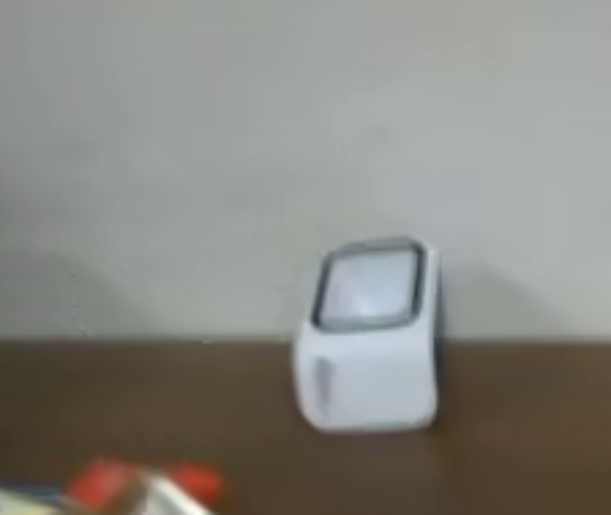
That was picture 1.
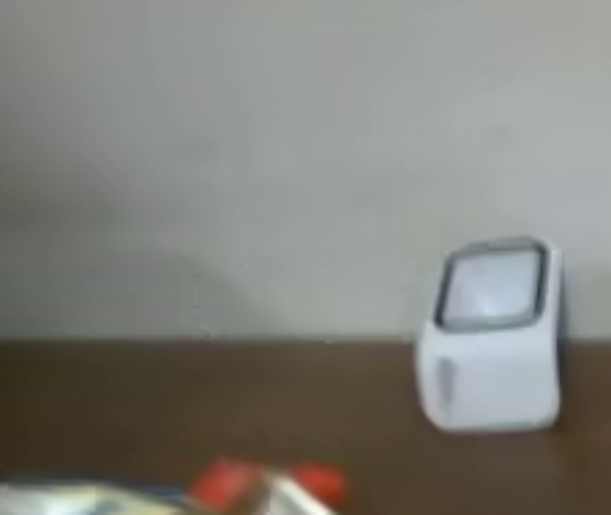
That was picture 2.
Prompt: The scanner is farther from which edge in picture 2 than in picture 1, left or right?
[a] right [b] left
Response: [b]

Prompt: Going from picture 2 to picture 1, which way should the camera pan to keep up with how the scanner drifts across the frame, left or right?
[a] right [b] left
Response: [b]

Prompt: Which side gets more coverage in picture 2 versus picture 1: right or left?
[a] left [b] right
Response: [a]

